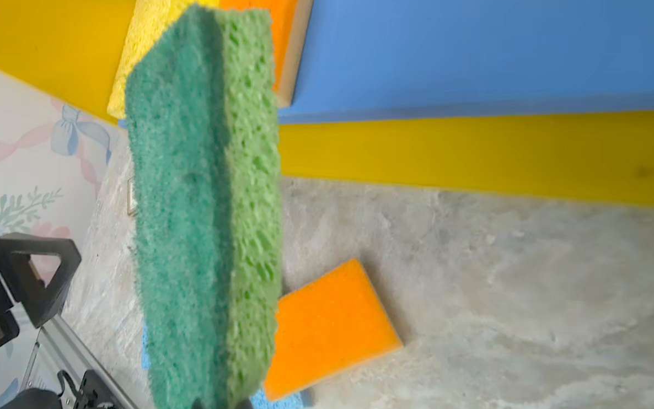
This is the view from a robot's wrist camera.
Say which is more distant from the camera: the spot at pixel x=100, y=360 or the green sponge at x=208, y=191. spot at pixel x=100, y=360
The spot at pixel x=599, y=219 or the spot at pixel x=245, y=27, farther from camera? spot at pixel x=599, y=219
Depth reading at the spot at pixel x=363, y=213? Answer in centimetres. 35.1
how about the spot at pixel x=419, y=378, is it farther than 14 centimetres from the camera Yes.
